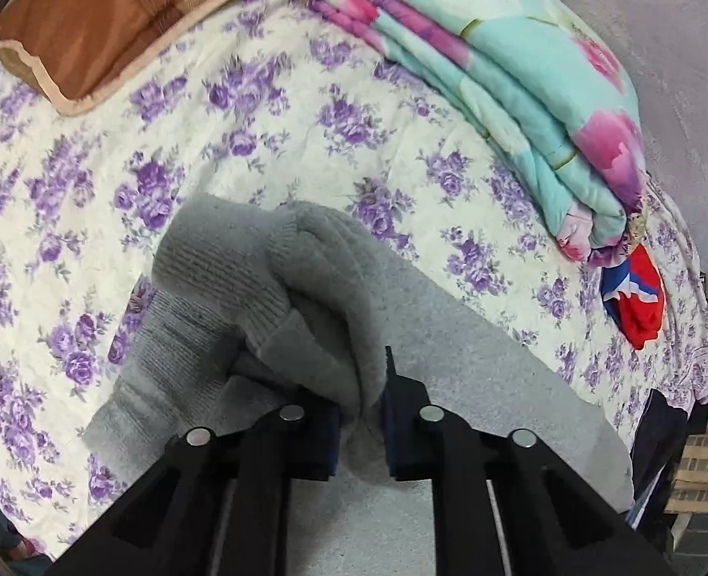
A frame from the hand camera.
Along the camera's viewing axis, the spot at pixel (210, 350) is 105 mm out.
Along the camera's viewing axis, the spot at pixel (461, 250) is 214 mm out.
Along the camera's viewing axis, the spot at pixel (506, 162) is 244 mm out.
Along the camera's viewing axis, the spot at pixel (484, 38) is 164 mm out.
